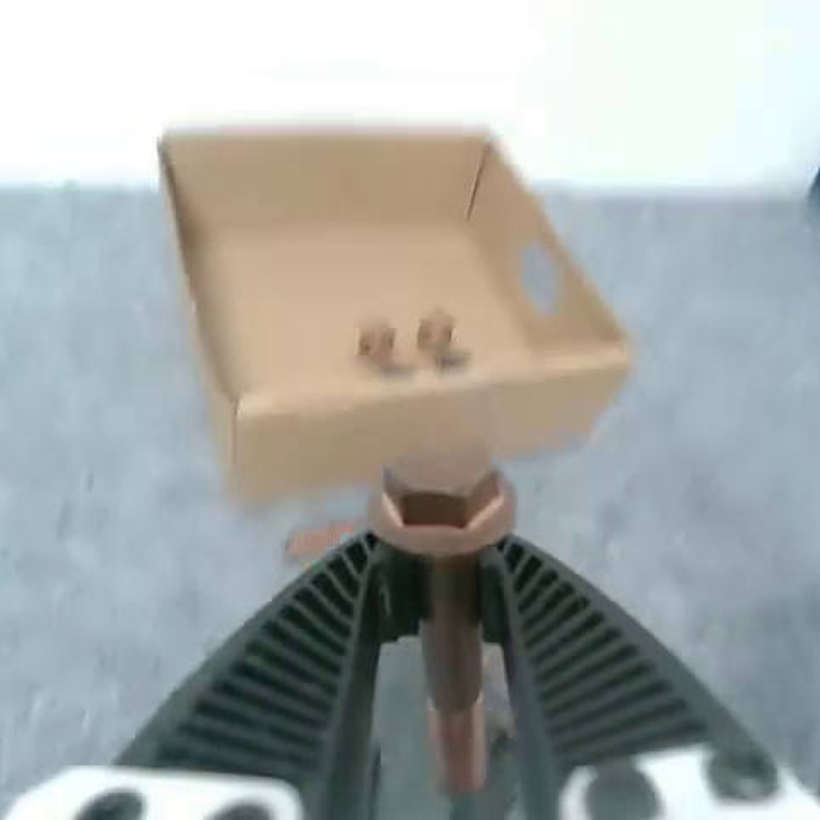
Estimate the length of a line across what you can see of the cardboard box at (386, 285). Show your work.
True span ≈ 20.1 cm
Opposite edges: (194, 321), (566, 252)
Apparent span = √((566 − 194)² + (321 − 252)²) = 378 px
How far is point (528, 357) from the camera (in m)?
0.451
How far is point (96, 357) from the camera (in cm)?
37.3
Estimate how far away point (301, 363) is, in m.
0.401
